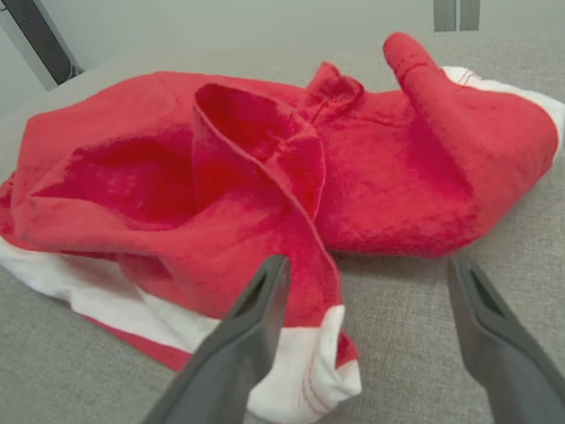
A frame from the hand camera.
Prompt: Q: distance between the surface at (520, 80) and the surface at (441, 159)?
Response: About 162mm.

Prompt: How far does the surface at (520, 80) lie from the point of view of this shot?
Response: About 259mm.

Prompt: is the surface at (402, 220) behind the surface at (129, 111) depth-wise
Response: No.

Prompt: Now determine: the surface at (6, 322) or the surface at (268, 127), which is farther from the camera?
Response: The surface at (6, 322).

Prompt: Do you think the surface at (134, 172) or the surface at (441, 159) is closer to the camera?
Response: The surface at (441, 159).

